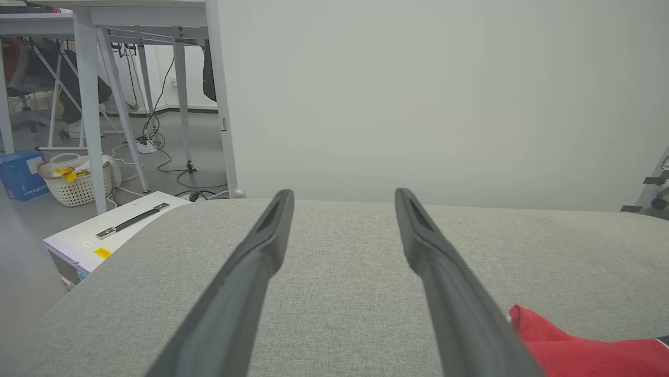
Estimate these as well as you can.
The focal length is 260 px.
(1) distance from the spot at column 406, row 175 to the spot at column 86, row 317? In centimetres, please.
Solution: 58 cm.
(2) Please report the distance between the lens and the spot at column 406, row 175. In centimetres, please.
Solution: 61 cm.
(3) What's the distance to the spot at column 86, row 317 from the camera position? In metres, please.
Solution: 0.24 m.
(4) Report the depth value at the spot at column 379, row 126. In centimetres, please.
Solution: 56 cm.
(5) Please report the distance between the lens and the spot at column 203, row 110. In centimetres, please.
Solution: 261 cm.
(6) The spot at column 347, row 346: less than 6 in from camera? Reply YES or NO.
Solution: NO.
